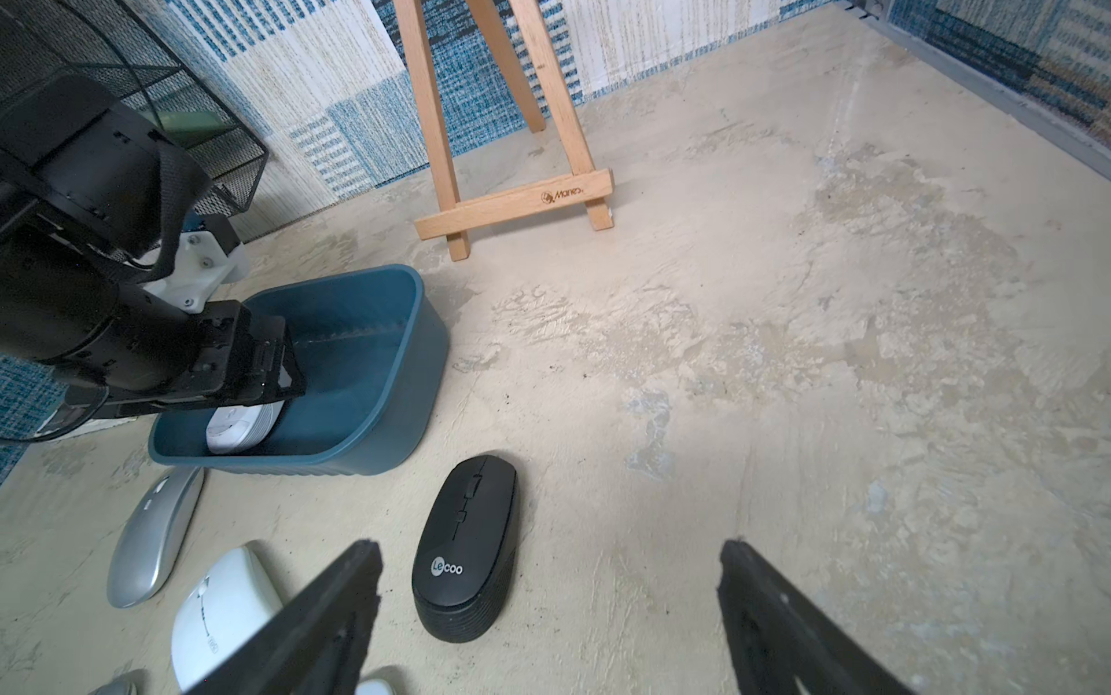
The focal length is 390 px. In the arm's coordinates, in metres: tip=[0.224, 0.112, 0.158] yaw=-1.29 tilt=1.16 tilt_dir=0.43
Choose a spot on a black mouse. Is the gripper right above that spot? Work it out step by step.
Black mouse: at (466, 548)
Spot straight below the gripper: (642, 627)
Offset right in the picture ≈ -0.093 m
Offset up in the picture ≈ 0.035 m
Picture right, in the arm's axes = (cos(yaw), sin(yaw)) = (cos(-1.29), sin(-1.29)) = (0.277, -0.961)
Picture up, in the arm's axes = (-sin(yaw), cos(yaw)) = (0.961, 0.277)
Move = offset right × picture right + offset up × picture up = -0.093 × (0.277, -0.961) + 0.035 × (0.961, 0.277) = (0.008, 0.099) m
Goal = tip + move = (0.224, 0.112) + (0.008, 0.099) = (0.232, 0.211) m
Length of the move = √(0.008² + 0.099²) = 0.099 m
Lined up (within 0.02 m)? 0.099 ≥ 0.02, so no
